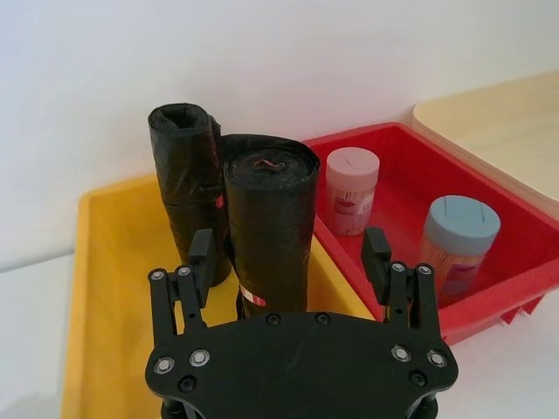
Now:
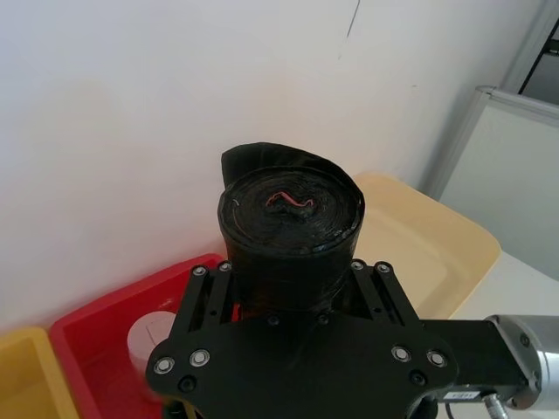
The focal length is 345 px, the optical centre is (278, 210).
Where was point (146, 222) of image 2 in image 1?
[337, 72]
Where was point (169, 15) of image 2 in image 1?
out of view
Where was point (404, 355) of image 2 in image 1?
on the gripper
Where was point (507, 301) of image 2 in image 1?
out of view
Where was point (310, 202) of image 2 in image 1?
moved
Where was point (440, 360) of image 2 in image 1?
on the gripper
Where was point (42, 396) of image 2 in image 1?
hidden
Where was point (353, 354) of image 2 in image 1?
on the gripper
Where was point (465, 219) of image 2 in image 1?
out of view
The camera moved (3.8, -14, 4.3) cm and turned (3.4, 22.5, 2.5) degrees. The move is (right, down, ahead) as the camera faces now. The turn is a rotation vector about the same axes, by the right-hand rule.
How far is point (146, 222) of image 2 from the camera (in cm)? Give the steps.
Same point in image 1: (337, 72)
Lens distortion: small
Corrected for the turn = (337, 72) rotated by (-3.4, -22.5, -2.5) degrees = (194, 94)
Shift in y = 94 − 222 = -128 px
Pixels from centre = 94 − 210 = -116 px
Depth = (focal length × move down − pixels from centre × move ahead) ÷ shift = (345 × (-14) − (-116) × 4.3) ÷ (-128) = (-4830 − (-498.8)) ÷ (-128) = -4331.2 ÷ (-128) = 33.8 cm
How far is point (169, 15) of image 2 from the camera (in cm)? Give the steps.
Same point in image 1: out of view, so can't triangulate
Depth by eye ≈ 25.6 cm
